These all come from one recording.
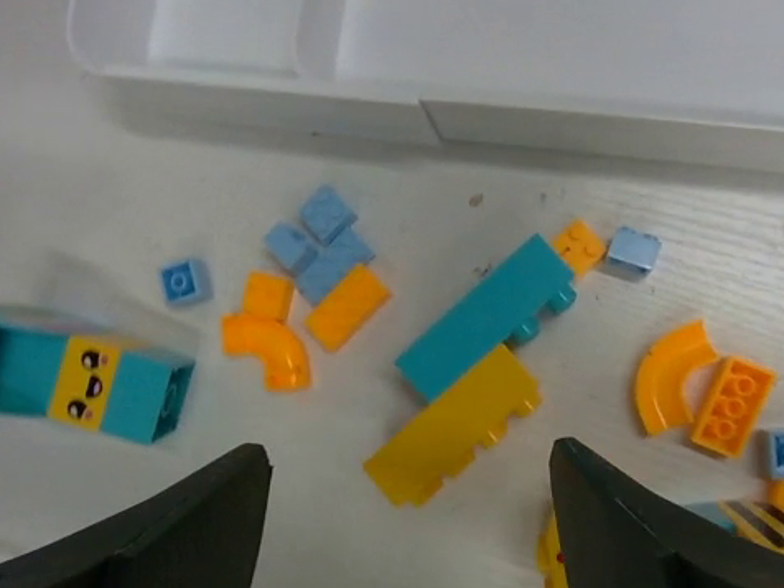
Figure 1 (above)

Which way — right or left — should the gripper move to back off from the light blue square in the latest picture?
Right

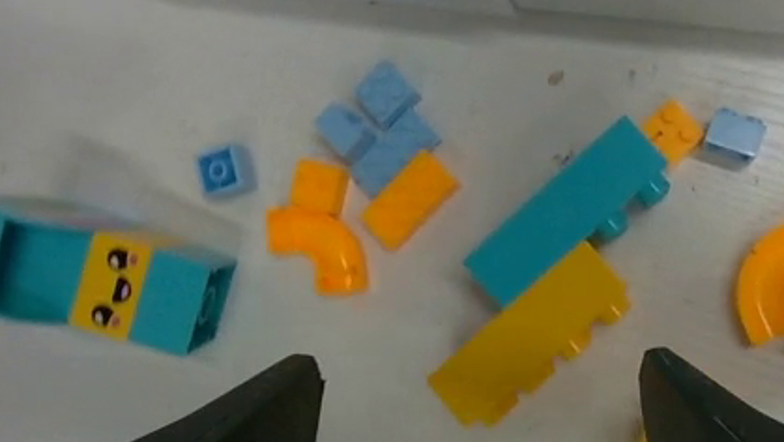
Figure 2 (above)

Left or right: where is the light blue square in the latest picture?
Left

